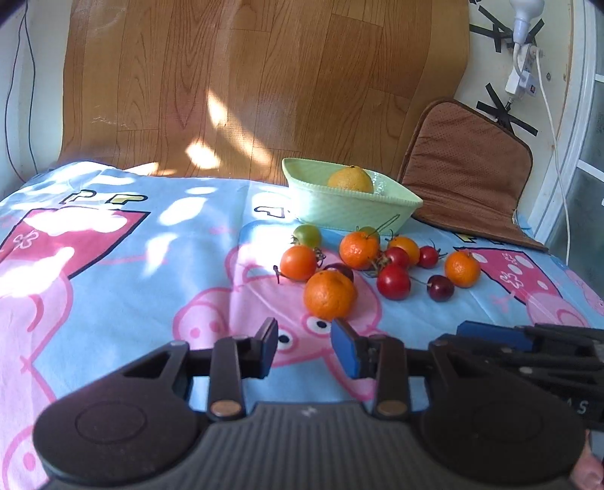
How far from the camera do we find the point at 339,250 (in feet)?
0.873

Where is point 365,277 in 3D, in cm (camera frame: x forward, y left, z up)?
(25.7, -5.3, -1.8)

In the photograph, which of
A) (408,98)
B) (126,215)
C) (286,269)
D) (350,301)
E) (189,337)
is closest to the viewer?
(189,337)

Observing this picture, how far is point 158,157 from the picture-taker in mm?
435

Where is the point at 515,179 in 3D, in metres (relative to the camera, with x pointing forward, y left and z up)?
(0.546, -0.520, 0.201)

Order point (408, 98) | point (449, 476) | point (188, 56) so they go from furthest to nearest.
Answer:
point (408, 98)
point (188, 56)
point (449, 476)

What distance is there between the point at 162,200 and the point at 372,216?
269mm

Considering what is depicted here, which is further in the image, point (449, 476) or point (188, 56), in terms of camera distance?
point (188, 56)

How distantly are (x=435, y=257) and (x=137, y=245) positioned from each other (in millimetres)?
308

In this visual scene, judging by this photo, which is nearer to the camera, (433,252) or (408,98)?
(433,252)

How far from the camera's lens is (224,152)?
0.463 meters

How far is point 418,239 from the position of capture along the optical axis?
0.365 meters

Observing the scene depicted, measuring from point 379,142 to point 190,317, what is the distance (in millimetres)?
465

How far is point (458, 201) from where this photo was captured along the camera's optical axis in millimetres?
552

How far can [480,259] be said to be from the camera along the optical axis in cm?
35.0

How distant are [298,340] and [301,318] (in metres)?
0.021

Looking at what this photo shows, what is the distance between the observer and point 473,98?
1.471 ft

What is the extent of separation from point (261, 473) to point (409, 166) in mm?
558

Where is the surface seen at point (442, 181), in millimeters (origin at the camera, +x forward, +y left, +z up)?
(527, -280, 162)

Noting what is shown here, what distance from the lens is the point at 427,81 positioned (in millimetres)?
408

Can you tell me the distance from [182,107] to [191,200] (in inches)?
8.35

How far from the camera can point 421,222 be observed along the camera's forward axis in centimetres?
44.1

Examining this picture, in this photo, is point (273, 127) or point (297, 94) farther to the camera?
point (273, 127)
